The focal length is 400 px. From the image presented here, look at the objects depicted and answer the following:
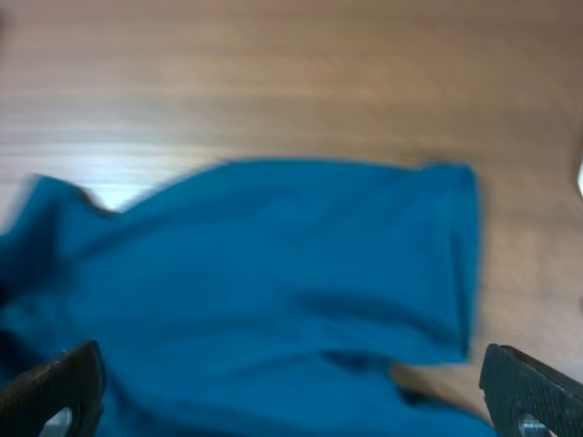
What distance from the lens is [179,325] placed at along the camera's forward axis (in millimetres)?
342

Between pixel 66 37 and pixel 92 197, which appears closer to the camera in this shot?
pixel 92 197

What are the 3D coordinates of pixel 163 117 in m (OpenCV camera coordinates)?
(-0.124, -0.099, 0.385)

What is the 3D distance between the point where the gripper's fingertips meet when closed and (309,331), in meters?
0.232

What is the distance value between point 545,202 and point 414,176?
10.3 cm

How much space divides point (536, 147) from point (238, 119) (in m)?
0.257

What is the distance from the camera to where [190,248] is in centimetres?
35.4

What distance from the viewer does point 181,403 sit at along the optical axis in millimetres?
329

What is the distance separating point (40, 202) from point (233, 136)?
0.202 m

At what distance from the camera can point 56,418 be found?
0.261 ft

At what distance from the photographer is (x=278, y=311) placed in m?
0.327

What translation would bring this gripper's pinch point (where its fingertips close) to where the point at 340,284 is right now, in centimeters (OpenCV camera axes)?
(3.8, 2.0, 22.8)

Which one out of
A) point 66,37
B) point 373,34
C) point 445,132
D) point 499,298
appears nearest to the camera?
point 499,298

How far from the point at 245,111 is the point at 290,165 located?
0.232 ft

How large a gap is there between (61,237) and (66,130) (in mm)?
111

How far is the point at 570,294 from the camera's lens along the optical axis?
0.949 feet

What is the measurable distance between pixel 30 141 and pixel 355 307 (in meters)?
0.367

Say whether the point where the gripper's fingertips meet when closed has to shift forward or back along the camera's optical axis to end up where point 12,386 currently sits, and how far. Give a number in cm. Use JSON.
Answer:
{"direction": "back", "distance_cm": 2.5}

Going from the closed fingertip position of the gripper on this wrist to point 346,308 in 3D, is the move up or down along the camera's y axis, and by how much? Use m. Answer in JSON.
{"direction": "down", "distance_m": 0.039}

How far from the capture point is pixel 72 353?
3.30 inches

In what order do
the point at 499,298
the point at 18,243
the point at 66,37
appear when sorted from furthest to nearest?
the point at 66,37 > the point at 18,243 > the point at 499,298

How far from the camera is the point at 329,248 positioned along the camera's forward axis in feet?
1.082

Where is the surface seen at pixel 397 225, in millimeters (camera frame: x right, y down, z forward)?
(88, 6, 323)

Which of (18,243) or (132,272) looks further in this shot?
(18,243)

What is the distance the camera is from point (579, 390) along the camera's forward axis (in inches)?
2.65

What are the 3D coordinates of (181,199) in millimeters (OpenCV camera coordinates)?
(-100, -17, 364)
